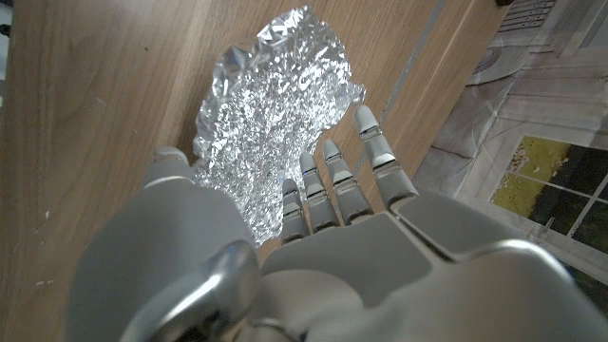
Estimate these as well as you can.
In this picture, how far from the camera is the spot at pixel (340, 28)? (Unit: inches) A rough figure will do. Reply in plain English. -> Relative to the camera, the spot at pixel (340, 28) sits at a depth of 12 in.
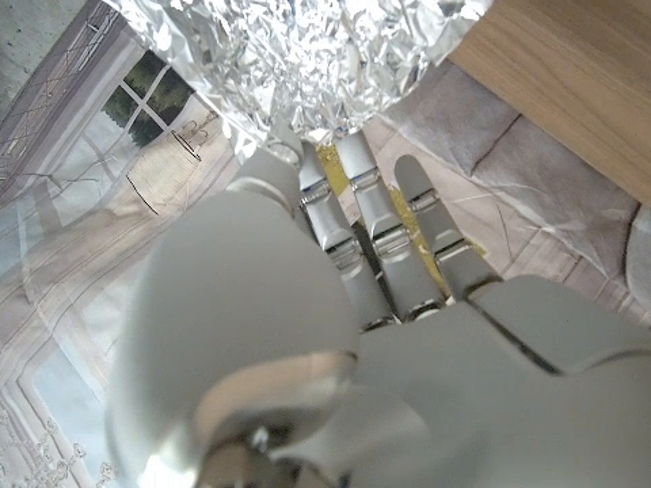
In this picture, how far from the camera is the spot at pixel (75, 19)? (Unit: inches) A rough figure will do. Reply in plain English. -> Relative to the camera, the spot at pixel (75, 19) sits at a depth of 26 in.
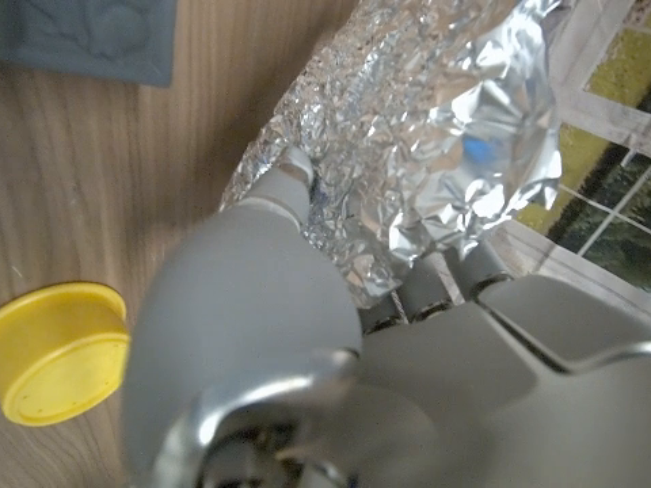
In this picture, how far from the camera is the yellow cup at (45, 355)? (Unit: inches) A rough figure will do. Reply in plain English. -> Relative to the camera, the yellow cup at (45, 355) sits at a depth of 8 in.
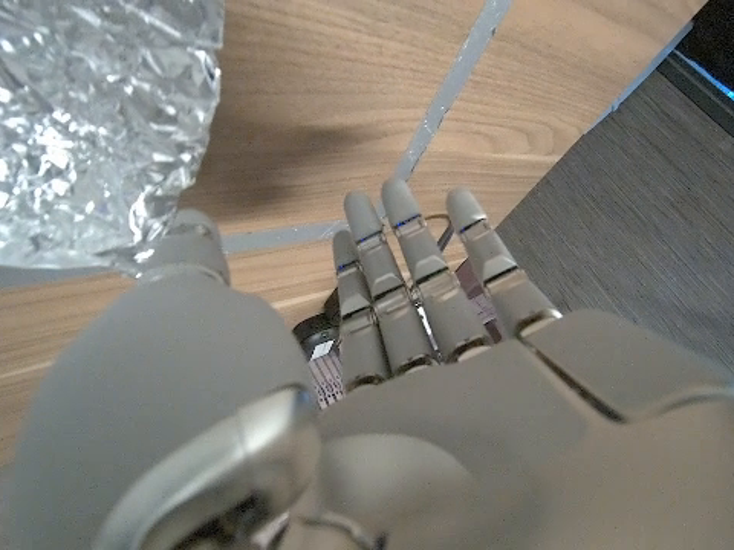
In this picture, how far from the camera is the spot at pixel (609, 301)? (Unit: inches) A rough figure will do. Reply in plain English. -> Relative to the camera, the spot at pixel (609, 301) sits at a depth of 54 in.
